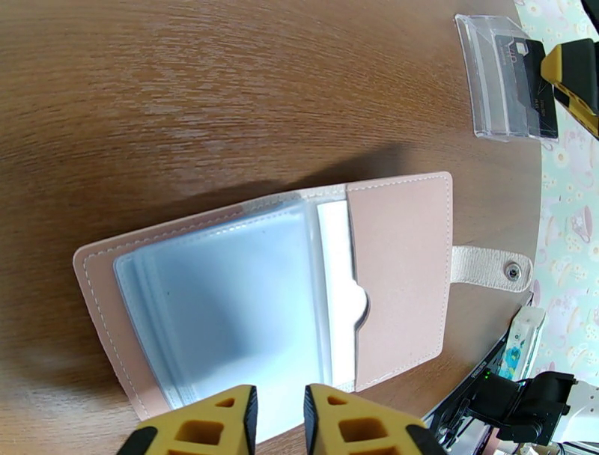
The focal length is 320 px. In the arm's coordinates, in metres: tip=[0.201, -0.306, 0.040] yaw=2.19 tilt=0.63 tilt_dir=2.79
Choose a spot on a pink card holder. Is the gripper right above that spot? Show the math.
Pink card holder: pixel (294, 288)
Spot straight below the gripper: (260, 361)
Gap right in the image ≈ 0.014 m
Gap up in the image ≈ 0.027 m
Image right, in the arm's axes = (cos(yaw), sin(yaw)) = (cos(2.19), sin(2.19)) = (-0.580, 0.814)
Image up, in the arm's axes = (-sin(yaw), cos(yaw)) = (-0.814, -0.580)
Move = gap right × image right + gap up × image up = 0.014 × (-0.580, 0.814) + 0.027 × (-0.814, -0.580) = (-0.030, -0.004) m
Target = tip + move = (0.201, -0.306) + (-0.030, -0.004) = (0.171, -0.310) m
Distance to move = √((-0.030)² + (-0.004)²) = 0.030 m
Lined up (within 0.02 m)? 0.030 ≥ 0.02, so no
